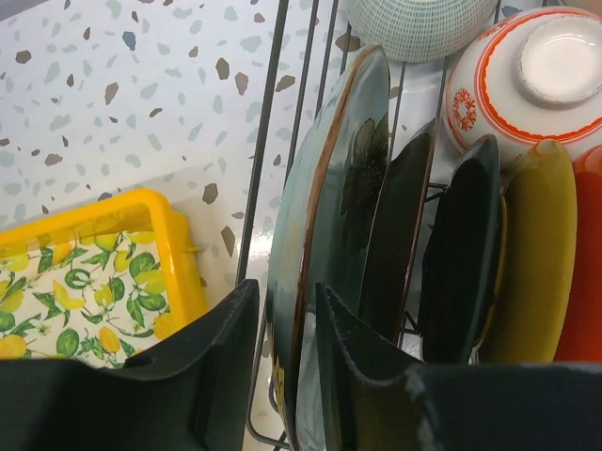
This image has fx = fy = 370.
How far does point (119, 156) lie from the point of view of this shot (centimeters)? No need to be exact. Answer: Roughly 35 cm.
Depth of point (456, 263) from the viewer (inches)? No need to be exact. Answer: Roughly 6 in.
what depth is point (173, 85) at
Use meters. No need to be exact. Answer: Roughly 0.34 m.
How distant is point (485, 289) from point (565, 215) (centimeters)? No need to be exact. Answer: Roughly 4 cm.
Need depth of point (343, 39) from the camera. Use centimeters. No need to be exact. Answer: Roughly 31 cm.
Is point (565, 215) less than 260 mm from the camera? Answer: Yes.
